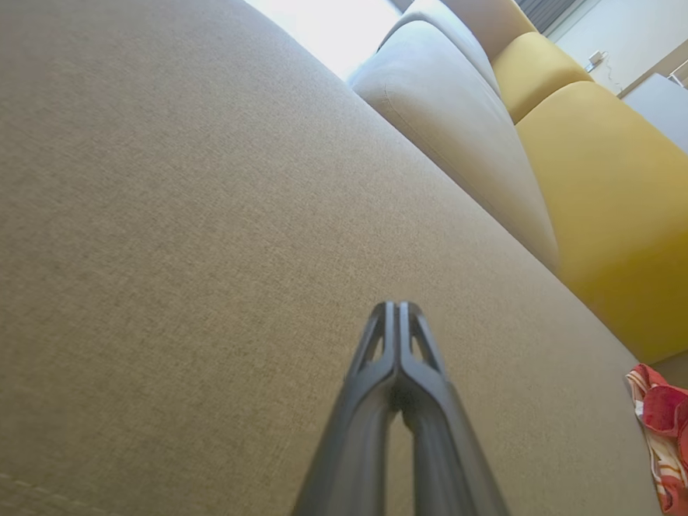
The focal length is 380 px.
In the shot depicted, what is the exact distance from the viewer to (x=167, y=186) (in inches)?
8.34

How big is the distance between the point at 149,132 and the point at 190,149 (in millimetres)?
22

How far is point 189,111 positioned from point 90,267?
128 millimetres

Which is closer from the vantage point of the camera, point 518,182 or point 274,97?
point 274,97

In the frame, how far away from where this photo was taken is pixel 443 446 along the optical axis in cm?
6.1

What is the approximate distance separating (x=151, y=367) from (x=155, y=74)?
191 mm

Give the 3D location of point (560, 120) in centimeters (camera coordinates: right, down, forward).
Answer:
(78.3, -50.2, 130.5)

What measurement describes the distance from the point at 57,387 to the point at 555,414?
1.106 ft

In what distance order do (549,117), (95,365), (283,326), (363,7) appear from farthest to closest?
1. (363,7)
2. (549,117)
3. (283,326)
4. (95,365)

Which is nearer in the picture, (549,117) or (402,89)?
(402,89)

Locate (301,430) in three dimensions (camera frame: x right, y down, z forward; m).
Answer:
(-0.021, 0.085, 0.185)

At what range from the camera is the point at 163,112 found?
9.52 inches

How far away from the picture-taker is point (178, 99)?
0.256 m

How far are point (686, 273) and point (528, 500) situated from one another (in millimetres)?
720

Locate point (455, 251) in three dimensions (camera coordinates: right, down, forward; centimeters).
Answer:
(10.7, -0.7, 35.4)

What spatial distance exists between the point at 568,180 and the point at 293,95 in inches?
39.02

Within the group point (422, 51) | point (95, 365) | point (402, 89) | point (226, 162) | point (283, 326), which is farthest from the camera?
point (422, 51)

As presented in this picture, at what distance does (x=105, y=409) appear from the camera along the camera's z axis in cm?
15.3

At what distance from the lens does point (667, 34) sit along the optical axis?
5.222 ft

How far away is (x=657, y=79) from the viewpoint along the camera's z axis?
1.495 meters

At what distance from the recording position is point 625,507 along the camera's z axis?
0.297 m

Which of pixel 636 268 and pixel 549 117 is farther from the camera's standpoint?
pixel 549 117

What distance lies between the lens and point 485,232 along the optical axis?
43.8 centimetres
